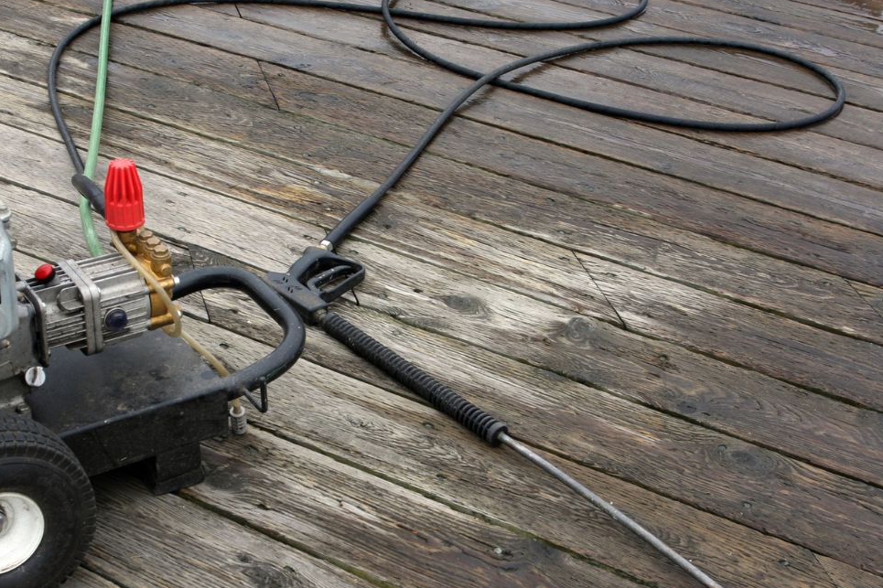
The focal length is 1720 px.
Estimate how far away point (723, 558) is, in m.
2.206
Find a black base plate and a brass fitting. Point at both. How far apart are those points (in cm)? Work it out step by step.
Black base plate: pixel (106, 414), depth ≈ 208.1 cm
Brass fitting: pixel (153, 264), depth ≈ 211.9 cm
Gap across the image ≈ 19.2 cm
Depth gap = 211.9 − 208.1 = 3.8 cm
Total distance = √(gap across the image² + depth gap²) = √(19.2² + 3.8²) = 19.6 cm
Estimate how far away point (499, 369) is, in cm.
251.8
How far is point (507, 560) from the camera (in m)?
2.173
